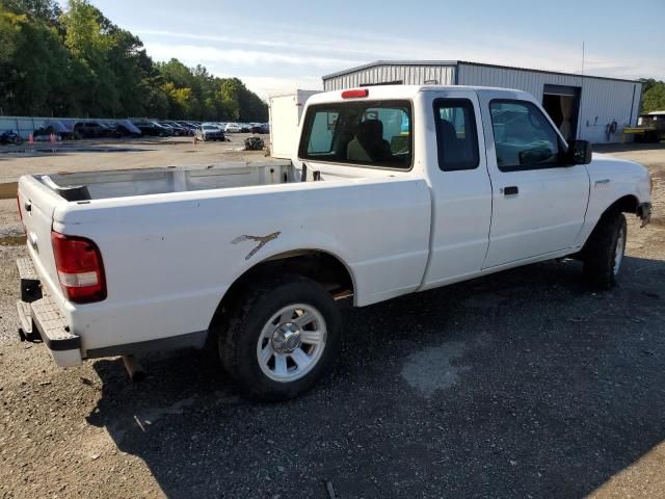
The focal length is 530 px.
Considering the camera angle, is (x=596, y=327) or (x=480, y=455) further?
(x=596, y=327)

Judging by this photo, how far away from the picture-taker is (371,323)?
4695mm

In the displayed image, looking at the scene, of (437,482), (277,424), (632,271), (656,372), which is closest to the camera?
(437,482)

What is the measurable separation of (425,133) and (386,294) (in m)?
1.20

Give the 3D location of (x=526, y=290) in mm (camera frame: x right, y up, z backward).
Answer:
(2041, -432, -5551)

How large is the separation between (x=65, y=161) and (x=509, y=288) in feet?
73.0

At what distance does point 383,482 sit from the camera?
2.72 metres

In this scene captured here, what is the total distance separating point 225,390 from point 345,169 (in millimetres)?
2066

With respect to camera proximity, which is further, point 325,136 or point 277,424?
point 325,136

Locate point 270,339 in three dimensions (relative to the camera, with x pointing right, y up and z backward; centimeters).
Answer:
(-39, -57, -332)

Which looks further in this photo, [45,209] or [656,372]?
[656,372]

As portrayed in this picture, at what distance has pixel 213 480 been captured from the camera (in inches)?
108

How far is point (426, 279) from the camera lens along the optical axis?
13.0 ft

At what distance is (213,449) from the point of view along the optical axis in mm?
2977

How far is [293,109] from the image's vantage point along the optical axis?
1673 centimetres

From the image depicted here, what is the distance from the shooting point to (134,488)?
268 centimetres

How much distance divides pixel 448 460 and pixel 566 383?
4.27ft

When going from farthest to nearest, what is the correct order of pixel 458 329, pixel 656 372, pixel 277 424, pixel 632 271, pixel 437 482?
1. pixel 632 271
2. pixel 458 329
3. pixel 656 372
4. pixel 277 424
5. pixel 437 482

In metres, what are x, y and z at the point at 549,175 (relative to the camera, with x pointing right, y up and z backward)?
(1.87, 0.64, -4.55)

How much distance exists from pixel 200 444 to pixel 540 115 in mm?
3812

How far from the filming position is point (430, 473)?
2.79 m

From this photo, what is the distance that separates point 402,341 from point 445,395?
34.2 inches

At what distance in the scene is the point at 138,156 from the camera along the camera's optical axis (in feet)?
88.5
